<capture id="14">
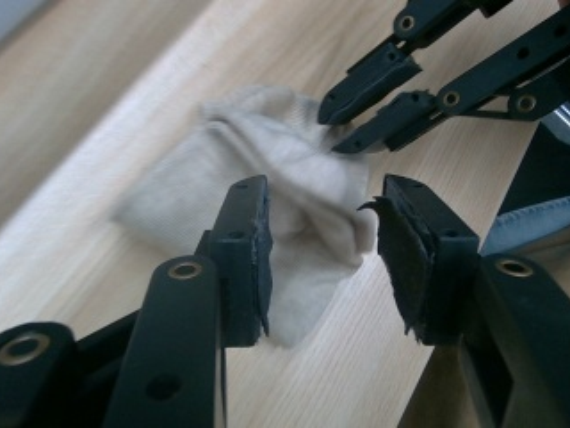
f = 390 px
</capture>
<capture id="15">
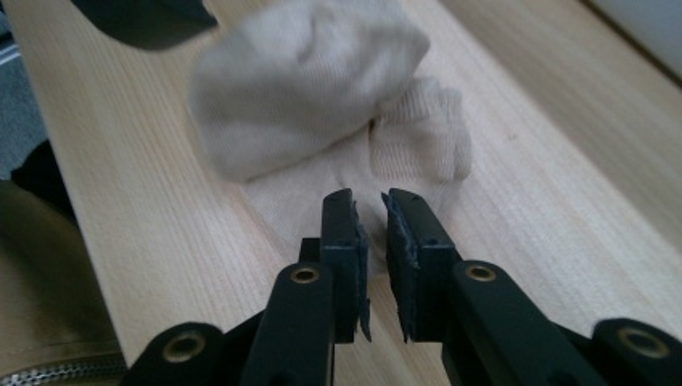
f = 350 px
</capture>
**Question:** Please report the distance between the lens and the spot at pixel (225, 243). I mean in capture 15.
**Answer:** Looks like 129 mm.

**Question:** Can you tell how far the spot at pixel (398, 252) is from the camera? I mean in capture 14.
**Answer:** It's 95 mm away.

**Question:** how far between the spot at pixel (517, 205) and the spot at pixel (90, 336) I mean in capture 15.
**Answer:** Around 183 mm, point to point.

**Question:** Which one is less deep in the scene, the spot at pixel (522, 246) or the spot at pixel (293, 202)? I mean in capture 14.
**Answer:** The nearer one is the spot at pixel (293, 202).

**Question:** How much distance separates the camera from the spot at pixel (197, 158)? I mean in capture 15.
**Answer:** Close to 141 mm.

